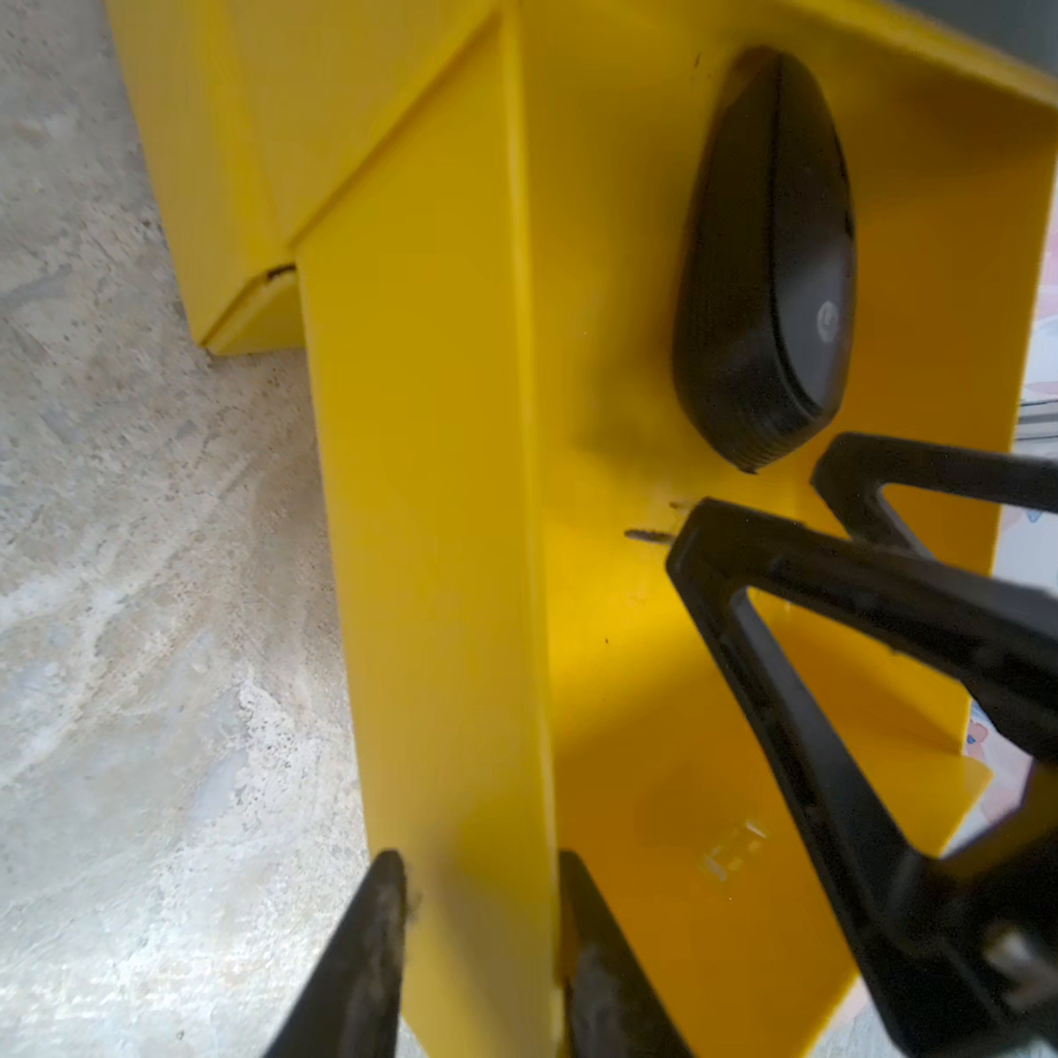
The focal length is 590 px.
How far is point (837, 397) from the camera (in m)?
0.16
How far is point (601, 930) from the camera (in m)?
0.07
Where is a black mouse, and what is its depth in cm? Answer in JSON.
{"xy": [771, 262], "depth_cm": 14.2}
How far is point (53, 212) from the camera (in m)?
0.14
